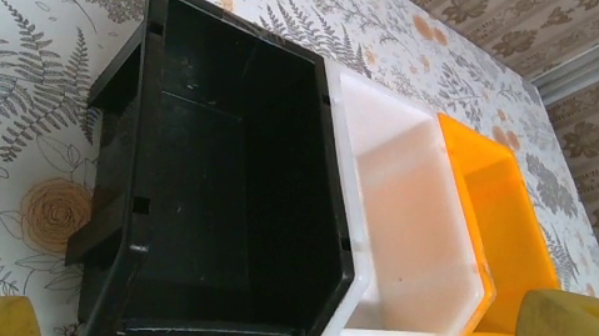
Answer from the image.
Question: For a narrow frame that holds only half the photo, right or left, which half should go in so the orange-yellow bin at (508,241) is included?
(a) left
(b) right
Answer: (b) right

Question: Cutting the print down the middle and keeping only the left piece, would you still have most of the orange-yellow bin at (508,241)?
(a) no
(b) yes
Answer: (a) no

